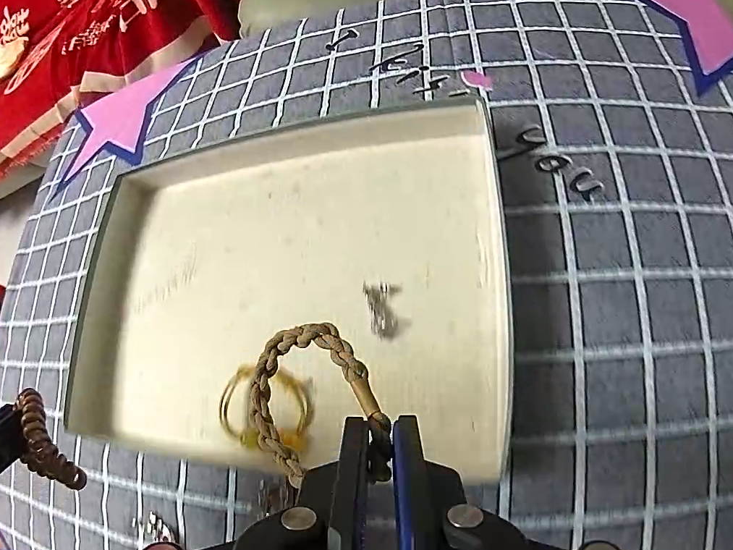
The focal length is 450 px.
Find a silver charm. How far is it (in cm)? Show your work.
Pixel: (386, 323)
Edges: (381, 284), (381, 338)
Size in the image = 338 - 284 = 54 px
Real size ~ 3.1 cm
Depth = focal length * real size / size in the image = 450 * 3.1 / 54 = 25.8 cm
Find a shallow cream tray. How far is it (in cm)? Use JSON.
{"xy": [229, 245], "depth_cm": 29.6}
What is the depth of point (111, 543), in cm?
26.2
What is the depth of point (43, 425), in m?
0.15
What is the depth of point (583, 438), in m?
0.21
